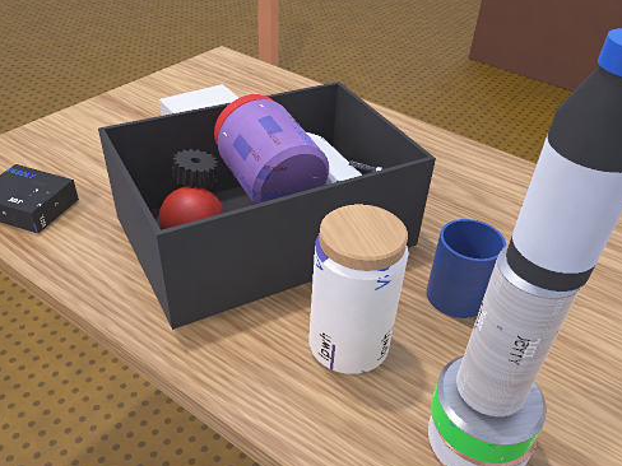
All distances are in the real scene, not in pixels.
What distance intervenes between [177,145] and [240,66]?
42.2cm

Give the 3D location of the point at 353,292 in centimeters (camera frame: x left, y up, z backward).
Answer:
(-3.4, -4.8, -46.9)

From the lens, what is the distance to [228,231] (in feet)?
1.761

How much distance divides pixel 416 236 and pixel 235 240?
0.778 ft

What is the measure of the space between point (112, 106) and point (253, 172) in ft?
1.486

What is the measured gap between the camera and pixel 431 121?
2.515m

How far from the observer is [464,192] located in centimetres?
78.5

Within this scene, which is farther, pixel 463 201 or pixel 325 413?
pixel 463 201

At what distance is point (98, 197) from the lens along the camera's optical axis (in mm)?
738

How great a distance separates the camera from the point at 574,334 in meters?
0.594

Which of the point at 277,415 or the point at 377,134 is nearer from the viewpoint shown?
the point at 277,415

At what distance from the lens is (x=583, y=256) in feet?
1.077

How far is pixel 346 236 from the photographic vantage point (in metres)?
0.469

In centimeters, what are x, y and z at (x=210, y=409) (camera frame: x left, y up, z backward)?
(8.7, -15.4, -50.6)

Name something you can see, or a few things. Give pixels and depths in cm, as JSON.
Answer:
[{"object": "jar", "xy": [268, 149], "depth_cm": 56.8}, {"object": "gear", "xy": [194, 168], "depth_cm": 62.9}, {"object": "mug", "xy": [459, 273], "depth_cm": 56.9}, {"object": "can", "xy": [510, 341], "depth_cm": 37.7}]

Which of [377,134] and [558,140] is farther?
[377,134]

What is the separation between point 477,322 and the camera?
0.404 m

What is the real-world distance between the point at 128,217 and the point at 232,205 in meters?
0.146
